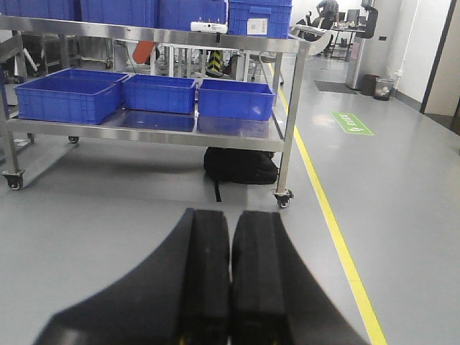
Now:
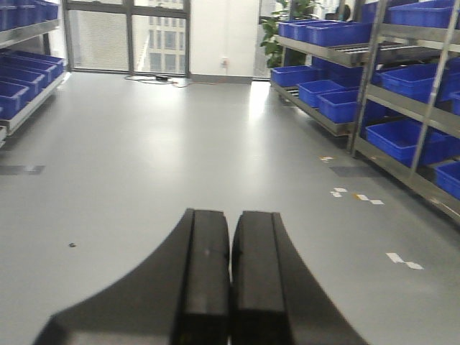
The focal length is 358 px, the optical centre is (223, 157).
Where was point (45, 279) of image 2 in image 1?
[22, 254]
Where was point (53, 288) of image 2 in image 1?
[31, 260]
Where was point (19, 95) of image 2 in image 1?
out of view
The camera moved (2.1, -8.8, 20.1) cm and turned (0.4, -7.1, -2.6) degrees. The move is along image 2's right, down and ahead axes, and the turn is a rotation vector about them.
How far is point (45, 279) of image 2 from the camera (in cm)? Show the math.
Same point in image 1: (22, 254)
Lens distortion: small
Corrected for the turn = (22, 254) rotated by (-0.4, 7.1, 2.6) degrees = (73, 243)
Parallax in y = 243 - 279 = -36 px
Pixels from centre = 243 - 157 = 86 px
Depth = (focal length * move down - pixels from centre * move ahead) / parallax = (358 * (-8.8) - 86 * 20.1) / (-36) = (-3150.4 - 1728.6) / (-36) = -4879 / (-36) = 135.5 cm
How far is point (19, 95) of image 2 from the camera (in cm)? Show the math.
Same point in image 1: out of view, so can't triangulate
Estimated depth ≈ 277.3 cm
